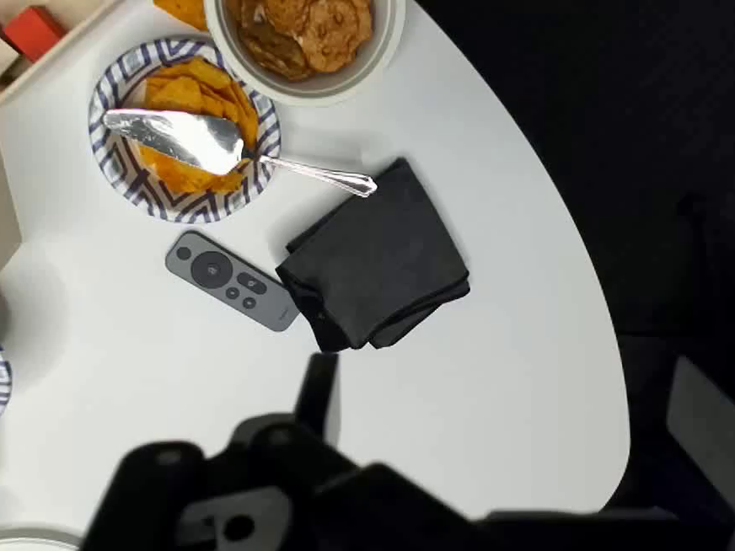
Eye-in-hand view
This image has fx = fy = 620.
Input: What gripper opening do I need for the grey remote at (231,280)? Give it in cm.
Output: 4.8 cm
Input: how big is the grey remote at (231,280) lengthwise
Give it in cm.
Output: 14.1 cm
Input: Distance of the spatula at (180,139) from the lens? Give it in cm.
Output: 52.7 cm
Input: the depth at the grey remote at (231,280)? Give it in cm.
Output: 61.0 cm
